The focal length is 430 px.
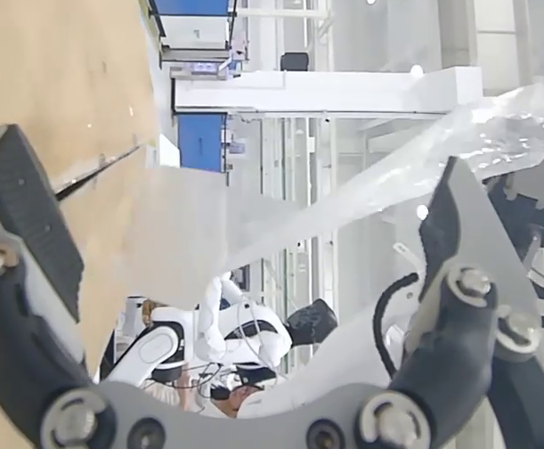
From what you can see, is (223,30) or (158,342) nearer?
(158,342)

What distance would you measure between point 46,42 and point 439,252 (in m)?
0.14

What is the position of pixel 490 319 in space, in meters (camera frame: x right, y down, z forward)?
(0.039, 0.017, 0.084)

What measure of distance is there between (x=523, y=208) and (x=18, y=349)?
0.977 ft

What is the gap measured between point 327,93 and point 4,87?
19.430 ft

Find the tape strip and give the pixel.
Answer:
[367,197]

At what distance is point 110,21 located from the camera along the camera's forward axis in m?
0.23

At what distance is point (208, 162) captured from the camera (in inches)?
270.63

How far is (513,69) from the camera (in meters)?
5.09

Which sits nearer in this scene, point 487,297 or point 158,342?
point 487,297

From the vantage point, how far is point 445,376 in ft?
0.24

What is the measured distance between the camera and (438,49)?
551.4cm

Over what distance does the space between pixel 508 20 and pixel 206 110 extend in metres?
4.21

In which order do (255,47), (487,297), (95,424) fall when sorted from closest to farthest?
(95,424) < (487,297) < (255,47)

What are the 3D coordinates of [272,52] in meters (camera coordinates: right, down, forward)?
(0.043, -2.731, 6.471)

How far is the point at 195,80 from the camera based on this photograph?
5960 millimetres

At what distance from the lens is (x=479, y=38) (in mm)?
4949

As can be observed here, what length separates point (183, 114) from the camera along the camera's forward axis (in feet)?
21.33
